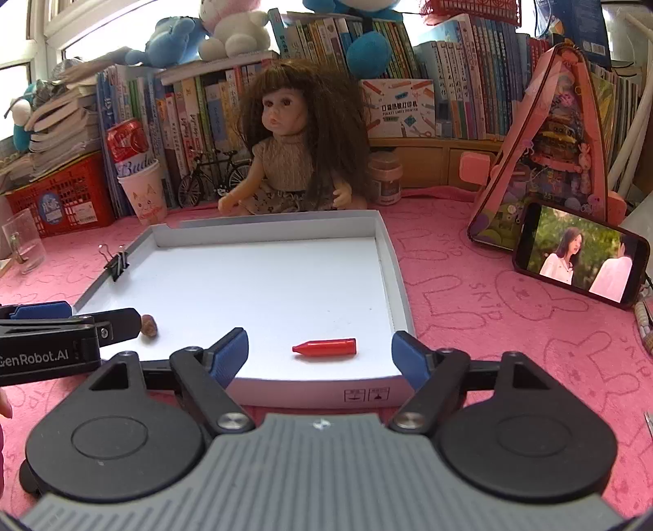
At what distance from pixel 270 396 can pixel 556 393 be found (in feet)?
0.509

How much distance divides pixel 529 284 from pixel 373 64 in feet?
1.256

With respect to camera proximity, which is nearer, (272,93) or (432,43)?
(272,93)

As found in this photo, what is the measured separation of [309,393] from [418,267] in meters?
0.191

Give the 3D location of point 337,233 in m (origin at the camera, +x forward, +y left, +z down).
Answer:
(0.360, -0.017, -0.032)

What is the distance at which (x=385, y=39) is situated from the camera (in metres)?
0.381

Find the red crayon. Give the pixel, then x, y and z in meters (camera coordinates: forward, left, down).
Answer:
[324,347], at (0.213, -0.001, 0.063)

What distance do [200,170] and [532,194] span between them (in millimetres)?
510

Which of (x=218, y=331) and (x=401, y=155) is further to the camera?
(x=401, y=155)

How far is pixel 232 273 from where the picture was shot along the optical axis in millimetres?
316

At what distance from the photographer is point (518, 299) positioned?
24.8 centimetres

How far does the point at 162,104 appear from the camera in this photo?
1.452 ft

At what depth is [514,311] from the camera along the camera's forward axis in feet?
0.777

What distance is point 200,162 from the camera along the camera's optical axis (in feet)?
1.609

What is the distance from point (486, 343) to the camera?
211 mm

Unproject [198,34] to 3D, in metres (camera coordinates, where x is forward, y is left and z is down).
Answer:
(0.446, 0.249, -0.450)

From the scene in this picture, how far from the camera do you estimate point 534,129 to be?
23.4 cm

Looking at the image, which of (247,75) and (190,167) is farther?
(190,167)
